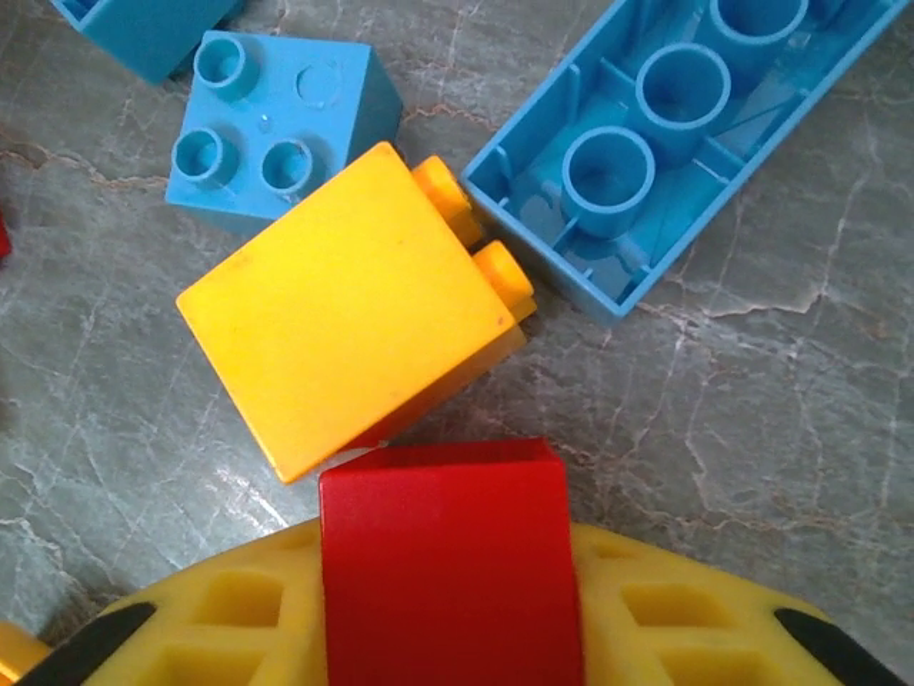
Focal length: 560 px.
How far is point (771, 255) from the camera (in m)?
0.097
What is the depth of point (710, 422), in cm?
9.6
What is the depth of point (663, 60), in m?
0.080
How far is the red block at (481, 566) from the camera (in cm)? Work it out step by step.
Actual size ≈ 3.1 cm
Opposite edges: (323, 575), (572, 561)
Size in the image = √((572 − 323)² + (575 − 561)²) = 249 px
Distance = focal length × actual size ÷ size in the image = 560 × 3.1 ÷ 249 = 7.0 cm
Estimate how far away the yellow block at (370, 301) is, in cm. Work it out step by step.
Actual size ≈ 4.4 cm
Opposite edges: (233, 400), (477, 225)
Size in the image = √((477 − 233)² + (400 − 225)²) = 300 px
Distance = focal length × actual size ÷ size in the image = 560 × 4.4 ÷ 300 = 8.2 cm
